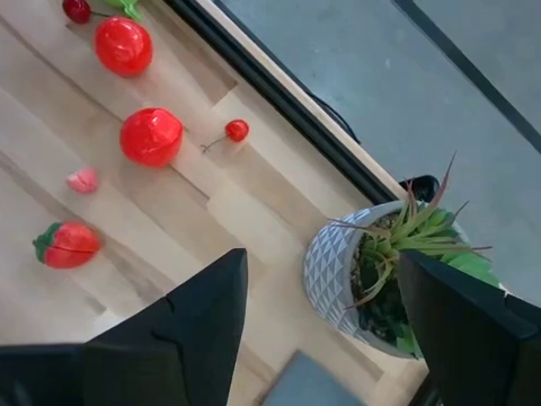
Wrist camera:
If the wrist camera rolled 180 degrees about its lens axis, on which side of the strawberry at [68, 244] would the potted plant at [358, 244] appear, left or right? left
If this photo were rotated 90 degrees counterclockwise, would the potted plant at [358, 244] be below or above the strawberry at [68, 244]? above
